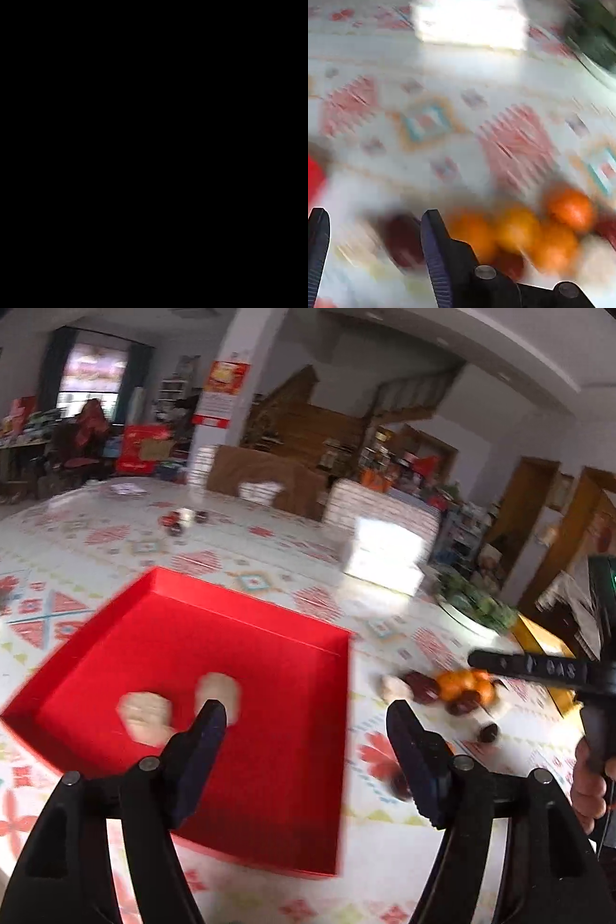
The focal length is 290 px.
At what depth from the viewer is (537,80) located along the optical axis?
31.3 cm

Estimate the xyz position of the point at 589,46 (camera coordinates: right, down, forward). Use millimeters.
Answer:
(158, -118, 300)

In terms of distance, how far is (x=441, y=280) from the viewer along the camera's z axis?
84mm

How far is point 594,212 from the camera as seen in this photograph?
0.646 feet

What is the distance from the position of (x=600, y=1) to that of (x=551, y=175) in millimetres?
264

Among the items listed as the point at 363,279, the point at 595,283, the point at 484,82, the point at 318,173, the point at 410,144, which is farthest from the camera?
the point at 484,82

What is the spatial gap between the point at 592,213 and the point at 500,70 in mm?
195

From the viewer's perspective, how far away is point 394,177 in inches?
9.27

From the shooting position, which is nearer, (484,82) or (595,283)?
(595,283)

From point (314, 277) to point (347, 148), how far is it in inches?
7.56

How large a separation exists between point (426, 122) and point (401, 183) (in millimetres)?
70

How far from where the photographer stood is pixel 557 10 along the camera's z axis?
1.396 feet

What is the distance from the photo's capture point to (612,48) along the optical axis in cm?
29.0

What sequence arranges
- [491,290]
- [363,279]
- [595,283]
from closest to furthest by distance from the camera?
[491,290] < [595,283] < [363,279]

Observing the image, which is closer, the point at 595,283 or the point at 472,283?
the point at 472,283

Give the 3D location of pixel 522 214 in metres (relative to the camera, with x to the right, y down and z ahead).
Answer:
(0.041, 0.039, 0.184)

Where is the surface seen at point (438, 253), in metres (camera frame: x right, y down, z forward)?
(-0.006, 0.033, 0.091)

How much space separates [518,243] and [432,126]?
141 mm

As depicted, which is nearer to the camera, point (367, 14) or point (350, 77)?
point (350, 77)

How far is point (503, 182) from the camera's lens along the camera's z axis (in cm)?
23.5

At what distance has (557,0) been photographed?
0.455 meters

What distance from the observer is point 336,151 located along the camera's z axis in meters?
0.250
